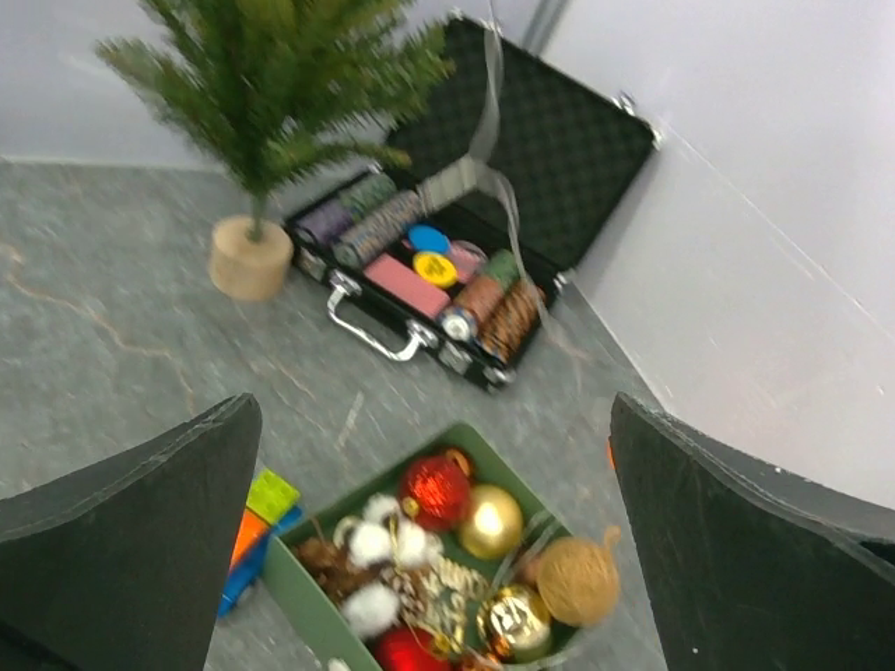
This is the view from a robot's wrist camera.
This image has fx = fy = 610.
From the camera's view, which side of the twine ball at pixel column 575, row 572 should I push, right or left, to slide it away from the red bauble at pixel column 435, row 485?
Left.
If a perception system reported the twine ball's side relative to the gripper in the camera view without error, which side would it report, left or right?
Right.
If you cut the picture in two and binned the half with the part of the green box at pixel column 312, row 614, which half, left or right, did you bin?
Left.
Suppose another picture is butted against this photo's left edge. Is the green box at pixel column 312, row 614 nearer that shared border than the opposite edge?
Yes.
